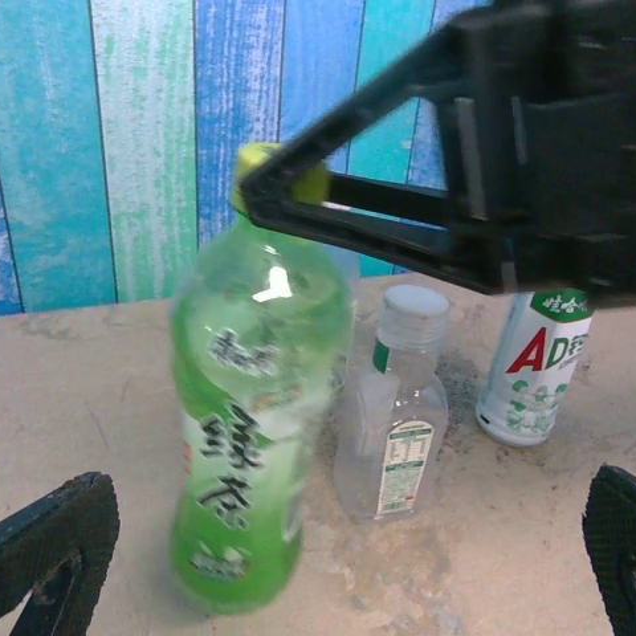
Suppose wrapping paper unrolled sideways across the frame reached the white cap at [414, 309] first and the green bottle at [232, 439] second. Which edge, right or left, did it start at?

right

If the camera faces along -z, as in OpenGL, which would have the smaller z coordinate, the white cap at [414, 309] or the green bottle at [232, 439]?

the white cap

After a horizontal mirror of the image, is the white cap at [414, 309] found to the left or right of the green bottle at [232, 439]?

left

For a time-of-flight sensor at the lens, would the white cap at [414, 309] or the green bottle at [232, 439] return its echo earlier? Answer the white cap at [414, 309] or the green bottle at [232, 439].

the green bottle

